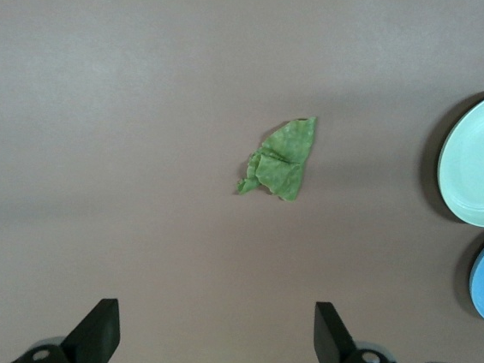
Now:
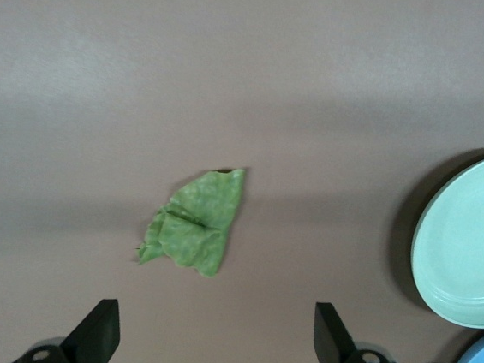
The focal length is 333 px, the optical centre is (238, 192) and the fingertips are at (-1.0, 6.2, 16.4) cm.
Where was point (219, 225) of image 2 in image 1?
[299, 160]
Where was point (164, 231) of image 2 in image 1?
[259, 167]
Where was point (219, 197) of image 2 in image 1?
[299, 139]
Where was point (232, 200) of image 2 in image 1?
[308, 140]
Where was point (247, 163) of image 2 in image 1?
[316, 114]
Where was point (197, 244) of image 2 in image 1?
[285, 174]
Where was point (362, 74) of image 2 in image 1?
[396, 43]
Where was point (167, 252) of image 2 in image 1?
[262, 182]
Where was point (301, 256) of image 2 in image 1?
[356, 182]
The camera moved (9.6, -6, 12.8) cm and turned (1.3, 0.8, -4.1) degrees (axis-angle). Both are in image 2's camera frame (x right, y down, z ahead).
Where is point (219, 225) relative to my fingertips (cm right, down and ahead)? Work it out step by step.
Same point in image 1: (299, 160)
Lens distortion: small
Corrected for the turn = (299, 160) rotated by (-1.3, -0.8, 4.1) degrees = (296, 172)
Parallax in x = 296 - 219 = 77 px
Pixels from centre = 296 - 238 = 58 px
Depth = (focal length * move right - pixels from centre * move ahead) / parallax = (333 * 9.6 - 58 * 12.8) / 77 = (3196.8 - 742.4) / 77 = 2454.4 / 77 = 31.9 cm
Right of the camera = (x - centre x) * depth / focal length = (219 - 238) * 31.9 / 333 = -1.8 cm
Down from the camera = (y - centre y) * depth / focal length = (225 - 192) * 31.9 / 333 = 3.2 cm
From the fingertips = (right, down, depth) - fingertips = (-1.8, 3.2, 31.9) - (-1.0, 6.2, 16.4) = (-0.8, -3.0, 15.5) cm
Between the fingers? no
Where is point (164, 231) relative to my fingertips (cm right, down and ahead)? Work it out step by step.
Same point in image 1: (259, 167)
Lens distortion: small
Corrected for the turn = (259, 167) rotated by (-1.3, -0.8, 4.1) degrees = (256, 176)
Parallax in x = 256 - 164 = 92 px
Pixels from centre = 256 - 238 = 18 px
Depth = (focal length * move right - pixels from centre * move ahead) / parallax = (333 * 9.6 - 18 * 12.8) / 92 = (3196.8 - 230.4) / 92 = 2966.4 / 92 = 32.2 cm
Right of the camera = (x - centre x) * depth / focal length = (164 - 238) * 32.2 / 333 = -7.2 cm
Down from the camera = (y - centre y) * depth / focal length = (231 - 192) * 32.2 / 333 = 3.8 cm
From the fingertips = (right, down, depth) - fingertips = (-7.2, 3.8, 32.2) - (-1.0, 6.2, 16.4) = (-6.2, -2.4, 15.8) cm
Between the fingers? no
